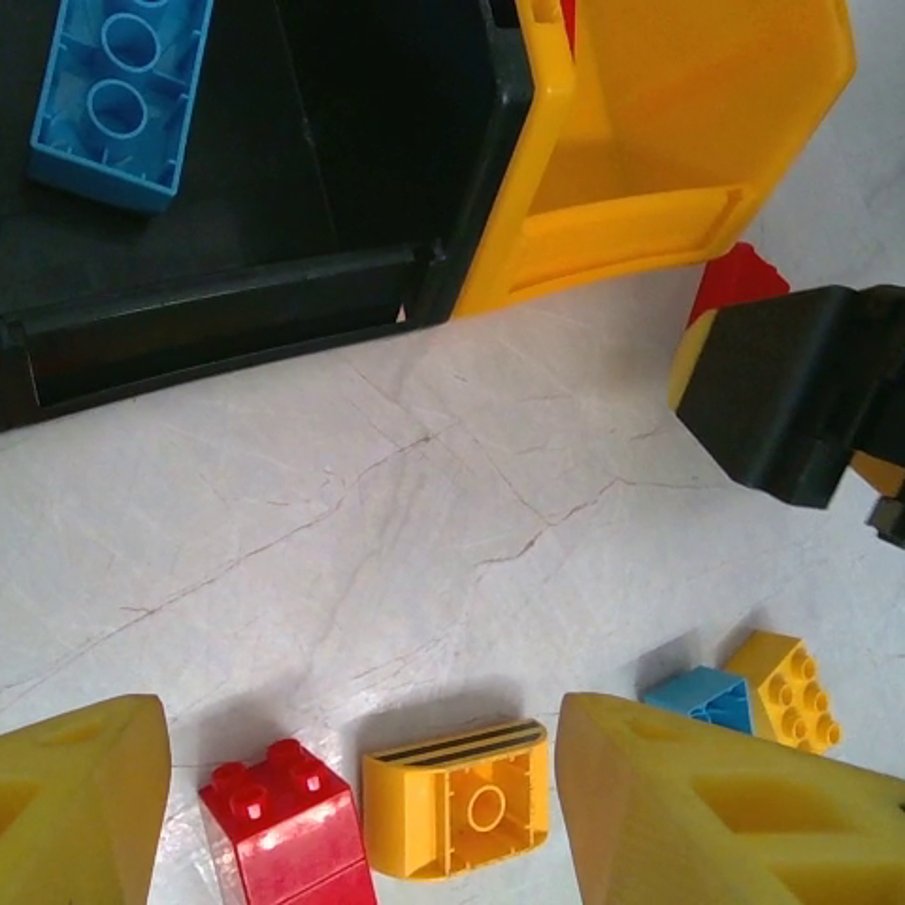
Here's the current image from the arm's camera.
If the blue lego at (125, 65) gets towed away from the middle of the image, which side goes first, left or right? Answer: Left
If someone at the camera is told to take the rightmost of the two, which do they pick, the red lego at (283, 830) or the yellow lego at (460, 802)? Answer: The yellow lego
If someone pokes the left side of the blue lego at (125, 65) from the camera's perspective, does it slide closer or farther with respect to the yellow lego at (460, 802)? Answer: Closer
